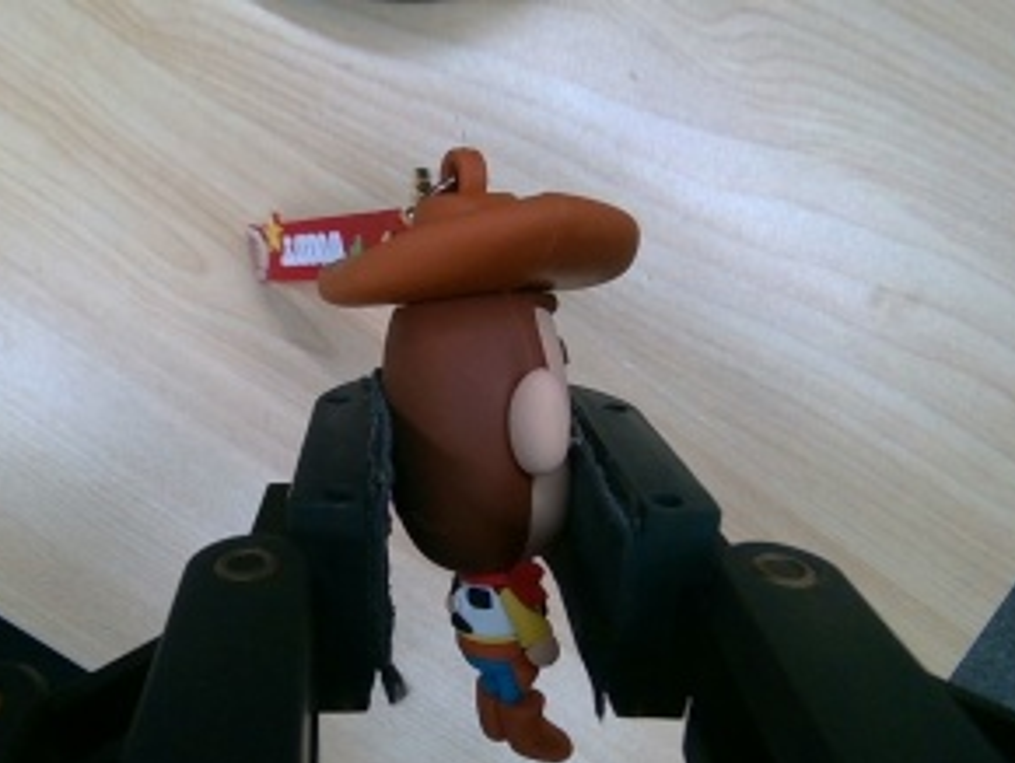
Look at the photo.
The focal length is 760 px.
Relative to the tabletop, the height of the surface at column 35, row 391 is 0.000 meters.
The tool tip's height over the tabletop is 0.134 meters.
